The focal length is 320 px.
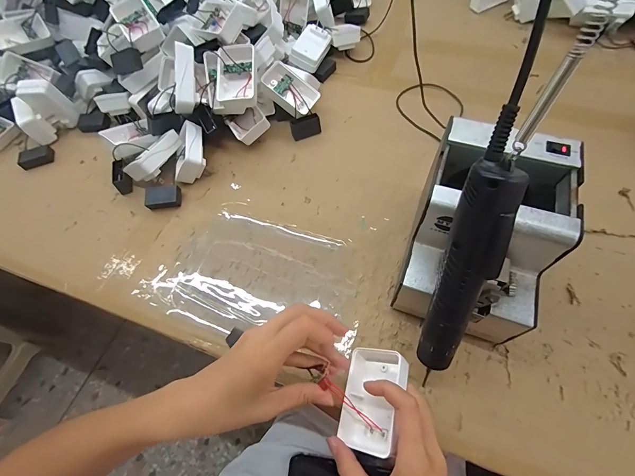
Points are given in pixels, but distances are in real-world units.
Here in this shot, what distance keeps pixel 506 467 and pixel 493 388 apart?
0.069 meters

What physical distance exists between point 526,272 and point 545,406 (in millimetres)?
140

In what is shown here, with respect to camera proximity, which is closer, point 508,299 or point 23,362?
point 508,299

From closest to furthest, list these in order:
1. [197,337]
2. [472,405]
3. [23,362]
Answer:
[472,405] < [197,337] < [23,362]

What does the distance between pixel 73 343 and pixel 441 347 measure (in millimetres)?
1344

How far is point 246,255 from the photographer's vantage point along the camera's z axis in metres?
0.432

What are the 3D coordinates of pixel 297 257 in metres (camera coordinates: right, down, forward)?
(-0.027, 0.026, 0.428)

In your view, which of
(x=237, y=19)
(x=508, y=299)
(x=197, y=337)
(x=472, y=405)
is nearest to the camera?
(x=508, y=299)

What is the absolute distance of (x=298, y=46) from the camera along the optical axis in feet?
1.905

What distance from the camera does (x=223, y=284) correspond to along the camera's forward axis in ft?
1.351

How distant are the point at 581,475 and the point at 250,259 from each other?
1.348 ft

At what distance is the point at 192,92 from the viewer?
467mm

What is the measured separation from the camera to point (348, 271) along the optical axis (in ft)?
1.353

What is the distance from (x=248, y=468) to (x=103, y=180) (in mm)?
496

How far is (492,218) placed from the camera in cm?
22.5

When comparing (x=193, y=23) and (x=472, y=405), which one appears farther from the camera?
(x=193, y=23)

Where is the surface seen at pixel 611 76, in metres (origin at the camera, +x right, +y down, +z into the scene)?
(0.528, -0.291, 0.573)

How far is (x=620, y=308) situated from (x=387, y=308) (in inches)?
10.51

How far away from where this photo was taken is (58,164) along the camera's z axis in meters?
0.548

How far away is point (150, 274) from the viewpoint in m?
0.427

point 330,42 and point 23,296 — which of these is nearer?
point 330,42

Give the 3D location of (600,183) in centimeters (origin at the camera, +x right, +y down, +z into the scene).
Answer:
(40.0, -7.8, 45.0)

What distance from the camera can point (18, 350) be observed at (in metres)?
0.996
